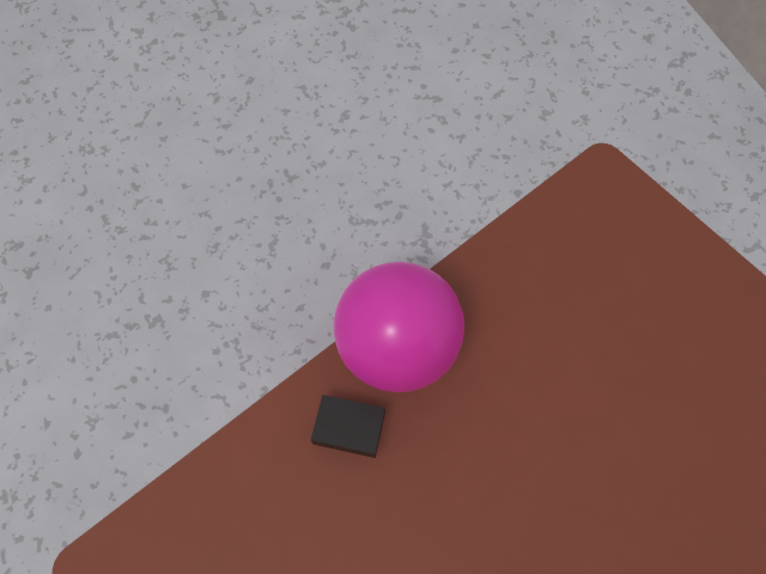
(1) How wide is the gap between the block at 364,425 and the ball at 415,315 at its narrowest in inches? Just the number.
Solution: 0.4
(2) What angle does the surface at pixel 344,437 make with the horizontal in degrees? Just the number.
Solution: 0
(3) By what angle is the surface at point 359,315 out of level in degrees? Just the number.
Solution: 36
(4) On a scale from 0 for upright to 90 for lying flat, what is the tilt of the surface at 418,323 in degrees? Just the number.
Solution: 67
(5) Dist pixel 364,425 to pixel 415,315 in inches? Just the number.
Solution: 2.8
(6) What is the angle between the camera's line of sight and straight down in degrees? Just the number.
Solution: 24
